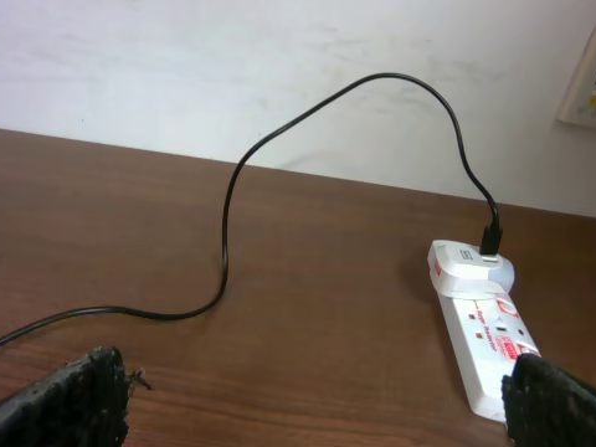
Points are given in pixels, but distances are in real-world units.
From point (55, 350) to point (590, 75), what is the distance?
2.215 feet

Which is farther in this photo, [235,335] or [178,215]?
[178,215]

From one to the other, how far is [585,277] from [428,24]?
37.2 cm

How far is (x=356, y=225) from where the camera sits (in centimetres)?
50.3

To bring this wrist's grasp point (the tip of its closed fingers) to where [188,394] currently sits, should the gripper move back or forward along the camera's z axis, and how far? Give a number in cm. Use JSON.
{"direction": "forward", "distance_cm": 18.2}

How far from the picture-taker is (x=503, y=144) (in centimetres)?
58.0

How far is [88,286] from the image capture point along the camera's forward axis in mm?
357

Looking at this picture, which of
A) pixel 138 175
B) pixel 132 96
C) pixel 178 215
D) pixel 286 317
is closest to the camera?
pixel 286 317

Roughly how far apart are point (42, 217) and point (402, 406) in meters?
0.402

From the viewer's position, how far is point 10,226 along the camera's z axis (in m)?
0.419

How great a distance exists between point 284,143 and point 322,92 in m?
0.093

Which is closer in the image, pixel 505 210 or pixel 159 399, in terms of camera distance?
pixel 159 399

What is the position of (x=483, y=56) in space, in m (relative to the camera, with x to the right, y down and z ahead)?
(0.250, -0.225, 0.525)

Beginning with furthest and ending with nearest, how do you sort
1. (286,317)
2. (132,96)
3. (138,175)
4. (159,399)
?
(132,96) > (138,175) > (286,317) > (159,399)

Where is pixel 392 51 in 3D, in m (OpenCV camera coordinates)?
(0.128, -0.231, 0.533)

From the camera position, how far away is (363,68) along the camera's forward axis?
0.547 meters

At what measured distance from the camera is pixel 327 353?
1.050 ft

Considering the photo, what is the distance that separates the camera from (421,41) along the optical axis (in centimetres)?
52.4

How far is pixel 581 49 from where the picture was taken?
0.509 m

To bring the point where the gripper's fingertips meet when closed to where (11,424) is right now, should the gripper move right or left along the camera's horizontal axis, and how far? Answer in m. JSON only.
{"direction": "left", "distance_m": 0.049}

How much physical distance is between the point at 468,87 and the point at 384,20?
149 mm

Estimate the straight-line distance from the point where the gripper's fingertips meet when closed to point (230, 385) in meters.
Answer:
0.213

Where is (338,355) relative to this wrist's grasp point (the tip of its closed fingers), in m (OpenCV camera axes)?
(0.027, 0.070, 0.224)

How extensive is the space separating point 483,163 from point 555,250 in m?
0.163

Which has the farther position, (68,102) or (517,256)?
(68,102)

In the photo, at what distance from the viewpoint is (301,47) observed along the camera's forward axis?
1.772 ft

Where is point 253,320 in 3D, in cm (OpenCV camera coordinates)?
(-3.6, 8.2, 34.2)
